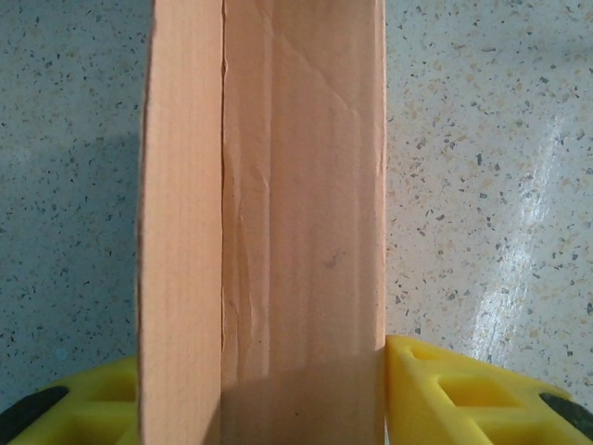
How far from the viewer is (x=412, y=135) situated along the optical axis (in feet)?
0.591

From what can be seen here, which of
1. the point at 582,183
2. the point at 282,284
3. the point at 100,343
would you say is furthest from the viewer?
the point at 100,343

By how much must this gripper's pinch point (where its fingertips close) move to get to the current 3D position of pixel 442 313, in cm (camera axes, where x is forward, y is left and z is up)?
(8.2, -7.0, -1.1)

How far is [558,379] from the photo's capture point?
0.167 metres

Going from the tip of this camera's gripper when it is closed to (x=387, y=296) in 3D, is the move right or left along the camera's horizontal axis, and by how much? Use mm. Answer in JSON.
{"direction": "right", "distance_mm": 44}

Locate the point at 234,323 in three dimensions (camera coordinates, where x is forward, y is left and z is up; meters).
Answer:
(0.080, 0.014, -0.022)

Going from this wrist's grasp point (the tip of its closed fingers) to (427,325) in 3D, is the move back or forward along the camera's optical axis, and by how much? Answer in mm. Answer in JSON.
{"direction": "forward", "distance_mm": 83}

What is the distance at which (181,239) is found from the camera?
2.38 inches

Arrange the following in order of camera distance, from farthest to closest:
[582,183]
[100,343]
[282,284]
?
[100,343] > [582,183] > [282,284]

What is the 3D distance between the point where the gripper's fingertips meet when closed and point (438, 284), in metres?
0.108

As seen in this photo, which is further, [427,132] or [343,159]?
[427,132]

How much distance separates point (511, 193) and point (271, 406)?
15.4cm

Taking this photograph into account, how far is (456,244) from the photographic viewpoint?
0.576 ft

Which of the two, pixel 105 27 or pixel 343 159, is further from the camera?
pixel 105 27

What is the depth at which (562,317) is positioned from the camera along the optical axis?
168 mm

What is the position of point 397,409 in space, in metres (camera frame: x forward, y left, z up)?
(0.076, -0.021, -0.040)

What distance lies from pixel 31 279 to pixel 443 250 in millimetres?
228

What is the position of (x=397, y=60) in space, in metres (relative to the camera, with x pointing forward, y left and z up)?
(0.182, -0.052, 0.082)

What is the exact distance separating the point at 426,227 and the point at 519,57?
0.094m

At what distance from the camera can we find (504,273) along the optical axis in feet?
0.564

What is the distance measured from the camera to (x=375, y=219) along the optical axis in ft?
0.266

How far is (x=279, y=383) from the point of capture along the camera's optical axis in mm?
80

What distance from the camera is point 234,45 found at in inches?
3.30

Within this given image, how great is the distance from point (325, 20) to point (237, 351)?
0.257 feet

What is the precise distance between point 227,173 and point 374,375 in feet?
0.182

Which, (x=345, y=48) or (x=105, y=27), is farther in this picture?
(x=105, y=27)
